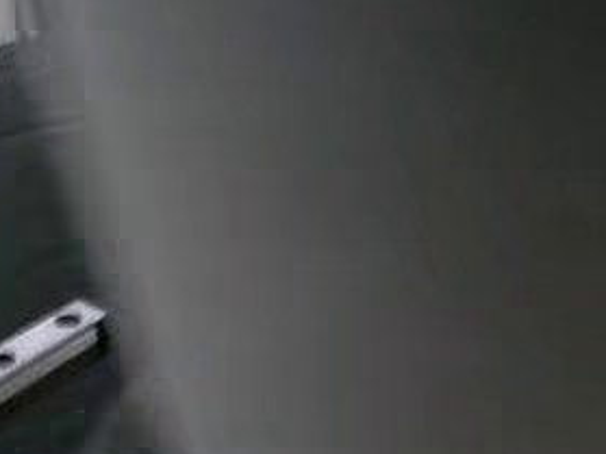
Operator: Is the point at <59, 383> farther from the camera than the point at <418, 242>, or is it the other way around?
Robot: The point at <59, 383>.
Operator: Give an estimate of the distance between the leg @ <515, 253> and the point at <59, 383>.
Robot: About 5.5 in.
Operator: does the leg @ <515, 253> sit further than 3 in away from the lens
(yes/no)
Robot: No.
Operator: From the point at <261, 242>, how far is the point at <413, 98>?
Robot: About 0.5 in.
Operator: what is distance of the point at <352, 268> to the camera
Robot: About 2.0 in.
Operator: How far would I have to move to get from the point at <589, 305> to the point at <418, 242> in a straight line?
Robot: About 0.4 in.
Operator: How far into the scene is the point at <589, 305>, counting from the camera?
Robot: About 1.9 in.
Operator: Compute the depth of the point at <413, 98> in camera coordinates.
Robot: About 1.8 in.
